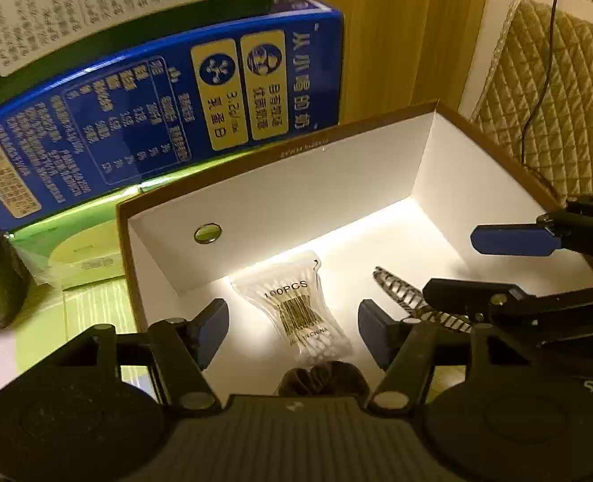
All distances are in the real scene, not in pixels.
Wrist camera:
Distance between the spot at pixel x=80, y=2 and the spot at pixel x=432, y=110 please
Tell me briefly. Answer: Around 25.2 cm, point to point.
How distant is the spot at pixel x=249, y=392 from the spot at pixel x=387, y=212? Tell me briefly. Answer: About 20.3 cm.
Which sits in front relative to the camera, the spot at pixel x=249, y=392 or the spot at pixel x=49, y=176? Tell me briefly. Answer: The spot at pixel x=49, y=176, by the look of it.
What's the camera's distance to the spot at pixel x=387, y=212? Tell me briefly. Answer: 31.0 cm or so.
